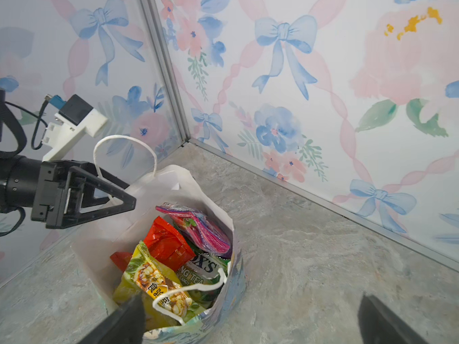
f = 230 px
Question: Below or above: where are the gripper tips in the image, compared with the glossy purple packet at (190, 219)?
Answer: below

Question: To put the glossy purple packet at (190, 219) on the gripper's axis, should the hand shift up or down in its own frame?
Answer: down

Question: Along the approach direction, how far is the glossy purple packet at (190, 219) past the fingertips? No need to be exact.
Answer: 0.22 m

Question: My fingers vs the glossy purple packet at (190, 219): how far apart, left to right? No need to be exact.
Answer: left by 0.09 m

